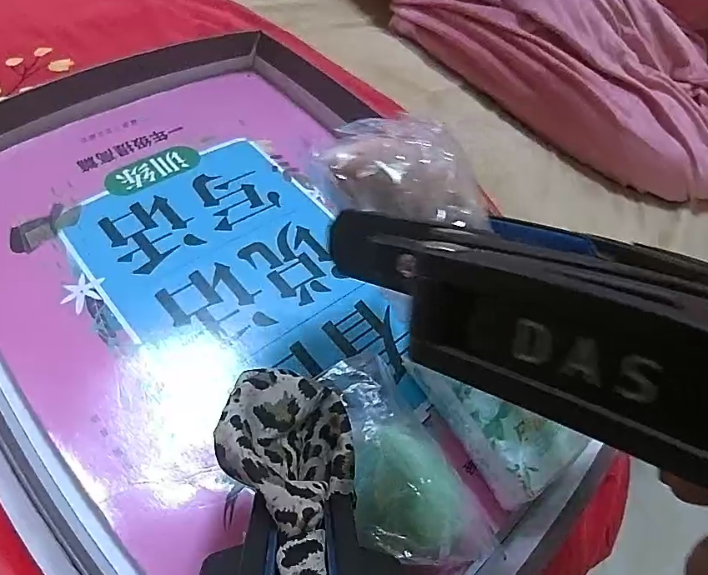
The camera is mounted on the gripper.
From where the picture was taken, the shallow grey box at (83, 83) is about 9.2 in away.
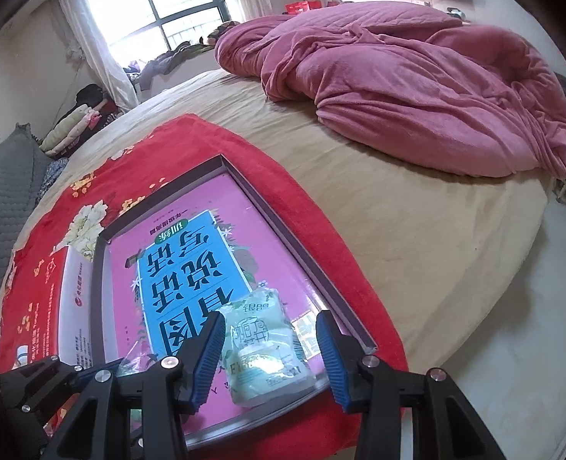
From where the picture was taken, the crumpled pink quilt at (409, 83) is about 9.6 in away.
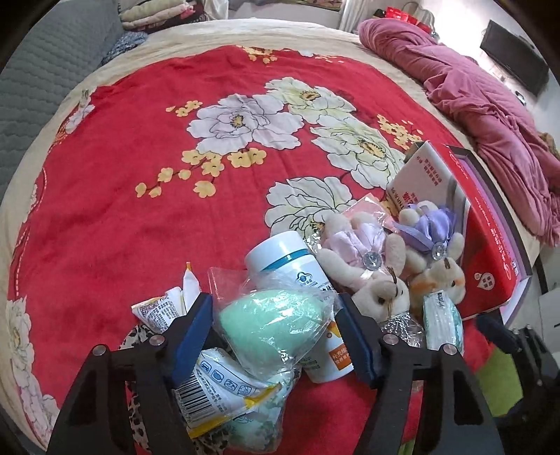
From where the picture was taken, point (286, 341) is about 3.7 in away.
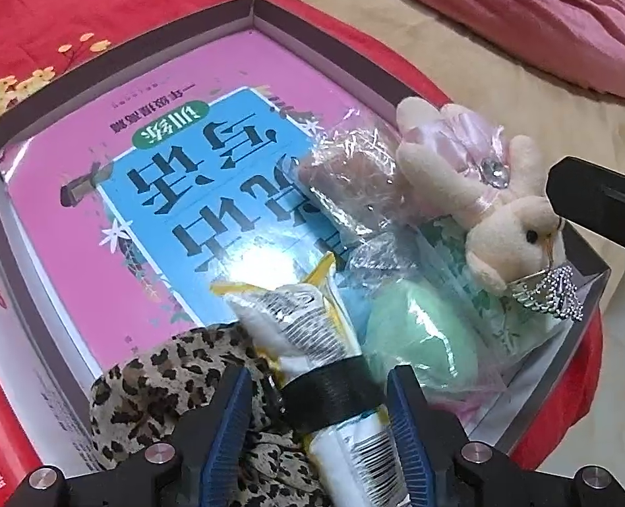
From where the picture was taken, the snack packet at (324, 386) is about 5.0 in away.
